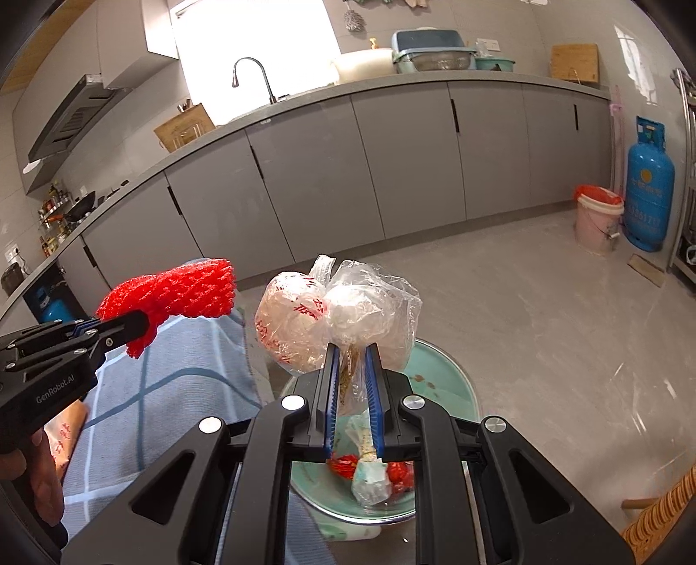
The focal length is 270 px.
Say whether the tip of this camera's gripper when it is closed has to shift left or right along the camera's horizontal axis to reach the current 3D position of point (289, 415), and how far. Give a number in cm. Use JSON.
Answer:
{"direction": "left", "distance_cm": 1.8}

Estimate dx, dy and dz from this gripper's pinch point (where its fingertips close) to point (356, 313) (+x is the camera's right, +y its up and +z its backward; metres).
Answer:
(0.002, 0.024, 0.012)

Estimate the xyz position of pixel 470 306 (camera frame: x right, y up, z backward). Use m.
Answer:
(0.413, -0.071, -0.846)

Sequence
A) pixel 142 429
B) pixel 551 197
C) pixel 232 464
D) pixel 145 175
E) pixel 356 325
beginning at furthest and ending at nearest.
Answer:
pixel 551 197
pixel 145 175
pixel 142 429
pixel 356 325
pixel 232 464

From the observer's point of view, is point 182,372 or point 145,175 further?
point 145,175

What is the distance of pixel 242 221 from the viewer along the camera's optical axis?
1083 mm

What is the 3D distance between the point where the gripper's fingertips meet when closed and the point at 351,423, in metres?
0.291

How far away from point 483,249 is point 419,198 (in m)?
0.363

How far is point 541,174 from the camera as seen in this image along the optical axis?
1.018m

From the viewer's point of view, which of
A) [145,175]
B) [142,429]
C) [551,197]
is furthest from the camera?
[551,197]

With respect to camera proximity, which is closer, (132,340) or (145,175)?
(132,340)

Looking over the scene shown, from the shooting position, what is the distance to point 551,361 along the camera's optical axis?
575mm

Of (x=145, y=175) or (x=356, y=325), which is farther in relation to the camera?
(x=145, y=175)

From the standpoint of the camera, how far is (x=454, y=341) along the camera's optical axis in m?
0.753

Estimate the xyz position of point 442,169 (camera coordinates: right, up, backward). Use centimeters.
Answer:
(39.6, 49.2, -101.6)

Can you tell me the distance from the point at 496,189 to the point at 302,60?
1.270 m

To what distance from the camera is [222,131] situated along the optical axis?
841 mm

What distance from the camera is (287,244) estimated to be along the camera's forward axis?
46.07 inches

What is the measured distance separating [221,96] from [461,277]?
162.9 cm

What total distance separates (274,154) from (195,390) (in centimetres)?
97.2

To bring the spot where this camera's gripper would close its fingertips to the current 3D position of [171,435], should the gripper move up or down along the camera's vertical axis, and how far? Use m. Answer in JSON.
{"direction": "down", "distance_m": 0.080}

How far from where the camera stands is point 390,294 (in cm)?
12.3

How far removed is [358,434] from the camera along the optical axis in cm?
34.6

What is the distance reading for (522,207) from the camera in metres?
1.127

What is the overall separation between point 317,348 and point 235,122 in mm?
1054

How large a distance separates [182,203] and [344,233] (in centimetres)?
75.6

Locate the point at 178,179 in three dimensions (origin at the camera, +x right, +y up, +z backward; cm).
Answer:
(-74.2, 46.3, -92.9)
